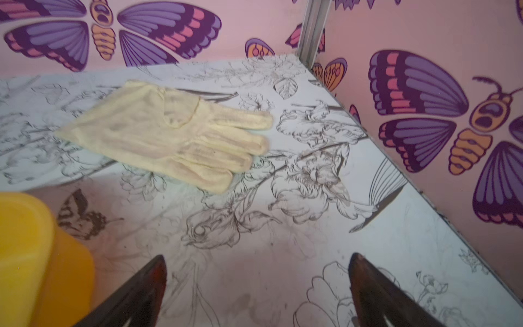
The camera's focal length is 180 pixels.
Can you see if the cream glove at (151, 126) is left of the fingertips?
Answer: yes
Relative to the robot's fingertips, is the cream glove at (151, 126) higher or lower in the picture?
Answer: higher
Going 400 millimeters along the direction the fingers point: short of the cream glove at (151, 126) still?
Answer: no
